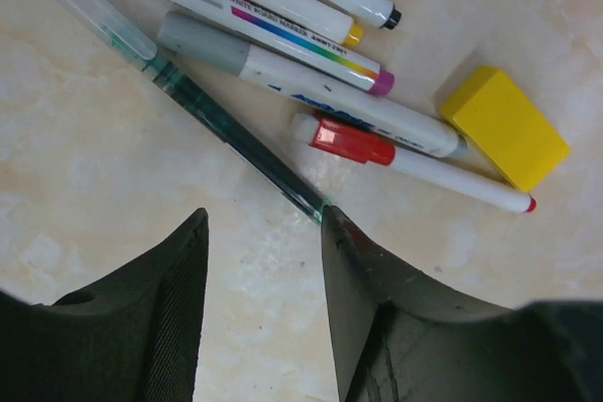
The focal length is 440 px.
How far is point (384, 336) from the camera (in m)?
0.072
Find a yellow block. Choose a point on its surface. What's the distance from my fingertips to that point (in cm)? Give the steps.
Where the fingertips would meet: at (268, 217), depth ≈ 14.9 cm
Yellow block: at (505, 128), depth ≈ 16.4 cm
Ahead = object depth − fingertip depth = 16.4 − 14.9 = 1.5 cm
Right of the fingertips ≈ 9.0 cm
Down from the fingertips ≈ -3.1 cm
Total distance = √(ahead² + right² + down²) = √(1.5² + 9.0² + (-3.1)²) = 9.6 cm
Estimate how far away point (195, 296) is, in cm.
10.9
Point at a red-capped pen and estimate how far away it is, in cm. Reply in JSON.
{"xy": [407, 161], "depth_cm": 16.9}
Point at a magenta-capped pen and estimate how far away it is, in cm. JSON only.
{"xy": [238, 10], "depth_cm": 14.3}
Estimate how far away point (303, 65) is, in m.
0.156
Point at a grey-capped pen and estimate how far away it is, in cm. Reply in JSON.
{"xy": [309, 85], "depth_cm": 15.3}
